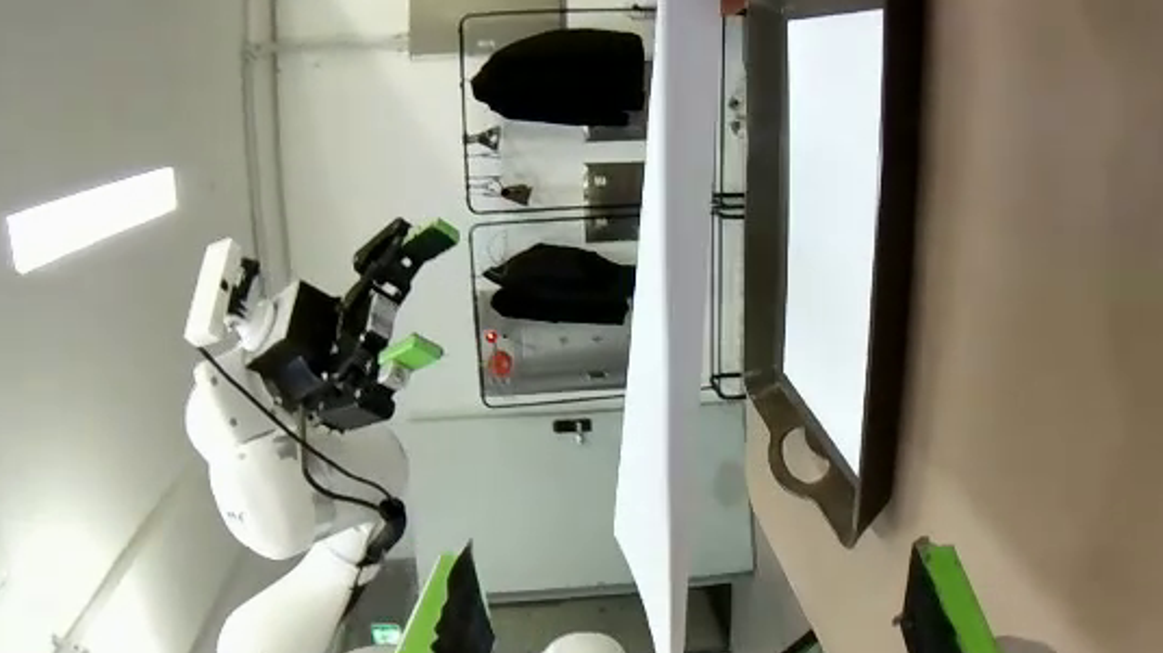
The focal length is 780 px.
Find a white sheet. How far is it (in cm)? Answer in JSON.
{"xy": [836, 53], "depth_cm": 51.3}
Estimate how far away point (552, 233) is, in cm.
405.6
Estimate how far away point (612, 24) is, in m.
3.768
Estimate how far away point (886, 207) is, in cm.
41.2
